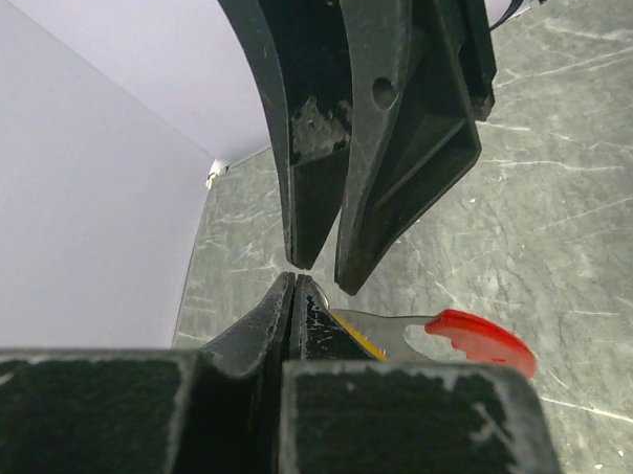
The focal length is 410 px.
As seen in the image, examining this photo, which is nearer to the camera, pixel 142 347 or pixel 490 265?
pixel 490 265

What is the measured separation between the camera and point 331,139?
16.7 cm

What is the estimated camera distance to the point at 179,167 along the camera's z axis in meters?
0.801

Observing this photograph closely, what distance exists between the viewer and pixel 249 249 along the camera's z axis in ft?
2.139

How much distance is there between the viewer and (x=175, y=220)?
0.764 metres

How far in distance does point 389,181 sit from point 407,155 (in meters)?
0.012

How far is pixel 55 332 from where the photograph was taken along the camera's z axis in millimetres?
545

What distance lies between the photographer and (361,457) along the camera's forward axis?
0.100 feet

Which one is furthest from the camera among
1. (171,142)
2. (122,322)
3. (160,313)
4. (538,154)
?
(171,142)

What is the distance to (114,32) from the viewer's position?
2.090ft

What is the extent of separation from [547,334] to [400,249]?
0.177 metres

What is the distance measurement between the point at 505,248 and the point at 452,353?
0.375 feet

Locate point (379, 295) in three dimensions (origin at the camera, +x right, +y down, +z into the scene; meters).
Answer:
(0.072, 0.066, 0.465)

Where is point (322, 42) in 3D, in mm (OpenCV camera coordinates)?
(2, -70, 146)

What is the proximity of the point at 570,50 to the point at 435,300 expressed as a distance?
1.058 feet

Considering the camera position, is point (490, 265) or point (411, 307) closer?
point (490, 265)

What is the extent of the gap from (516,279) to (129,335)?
55.0cm

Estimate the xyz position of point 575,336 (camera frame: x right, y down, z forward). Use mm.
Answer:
(211, 81, 331)

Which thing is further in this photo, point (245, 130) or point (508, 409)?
point (245, 130)

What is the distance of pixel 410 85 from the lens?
138 mm

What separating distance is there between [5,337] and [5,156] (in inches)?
9.52

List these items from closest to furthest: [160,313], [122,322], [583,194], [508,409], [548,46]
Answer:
1. [508,409]
2. [583,194]
3. [548,46]
4. [122,322]
5. [160,313]

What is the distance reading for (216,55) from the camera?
0.663 meters
